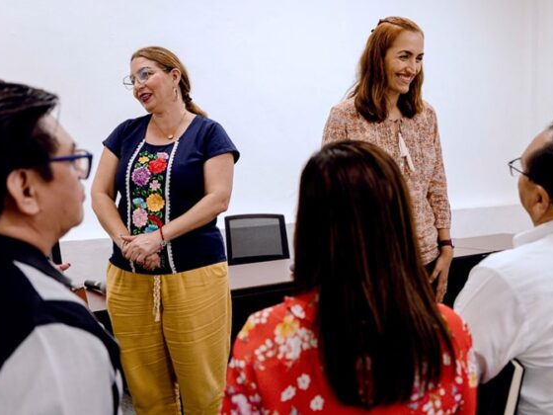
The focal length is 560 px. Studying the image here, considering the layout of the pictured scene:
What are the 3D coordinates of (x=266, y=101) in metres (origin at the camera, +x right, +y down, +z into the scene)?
(-0.08, -0.82, 4.39)

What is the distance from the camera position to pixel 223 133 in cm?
204

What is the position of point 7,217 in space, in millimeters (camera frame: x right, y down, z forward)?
(-374, 14, 807)

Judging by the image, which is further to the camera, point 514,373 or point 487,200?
point 487,200

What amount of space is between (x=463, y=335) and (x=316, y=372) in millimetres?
270

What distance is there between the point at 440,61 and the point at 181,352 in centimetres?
412

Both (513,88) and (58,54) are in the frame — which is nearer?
(58,54)

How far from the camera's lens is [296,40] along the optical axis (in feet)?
14.7

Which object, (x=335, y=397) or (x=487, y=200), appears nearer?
(x=335, y=397)

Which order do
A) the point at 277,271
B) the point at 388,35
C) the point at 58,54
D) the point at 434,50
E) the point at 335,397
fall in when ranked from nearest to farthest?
the point at 335,397
the point at 388,35
the point at 277,271
the point at 58,54
the point at 434,50

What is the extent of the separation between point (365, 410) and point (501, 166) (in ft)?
16.8

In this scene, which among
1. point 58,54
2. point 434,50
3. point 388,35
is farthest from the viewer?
point 434,50

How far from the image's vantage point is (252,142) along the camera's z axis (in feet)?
14.4

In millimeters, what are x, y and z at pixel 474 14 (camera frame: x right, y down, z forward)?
(1867, -1821, 5233)

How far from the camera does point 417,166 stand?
2.06 metres

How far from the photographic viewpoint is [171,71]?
206 cm

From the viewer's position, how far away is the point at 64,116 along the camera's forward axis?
3.79m

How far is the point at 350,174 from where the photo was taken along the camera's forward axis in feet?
2.87

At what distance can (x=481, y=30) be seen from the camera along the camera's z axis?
5291mm

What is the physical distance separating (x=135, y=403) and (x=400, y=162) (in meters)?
1.26

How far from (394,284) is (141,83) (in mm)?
1435

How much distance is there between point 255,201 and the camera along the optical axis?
14.4 ft

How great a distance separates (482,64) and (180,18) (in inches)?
116
